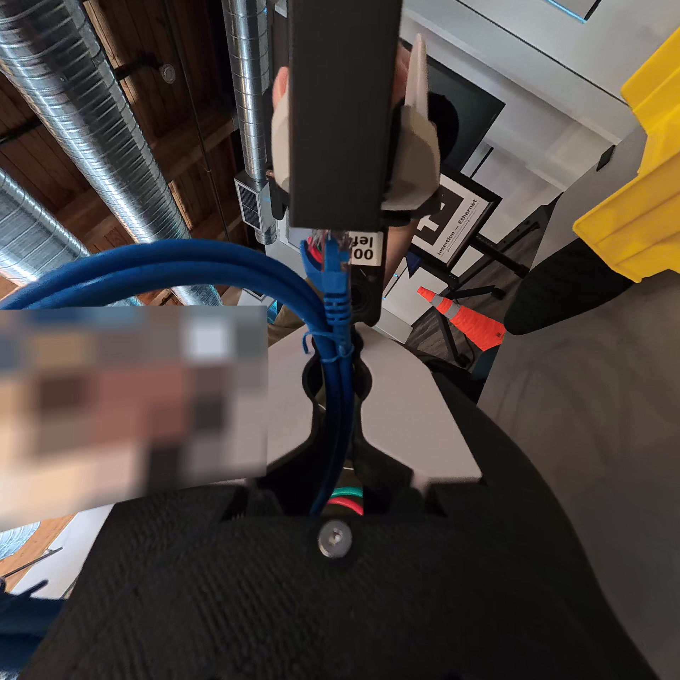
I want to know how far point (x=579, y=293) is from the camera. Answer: About 307 millimetres.
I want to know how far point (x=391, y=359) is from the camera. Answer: About 102 millimetres.
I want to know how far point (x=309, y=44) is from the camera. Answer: About 72 millimetres.
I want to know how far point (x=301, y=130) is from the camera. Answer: About 77 millimetres.
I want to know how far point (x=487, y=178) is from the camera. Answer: About 2501 millimetres.
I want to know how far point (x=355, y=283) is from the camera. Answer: About 230 millimetres.
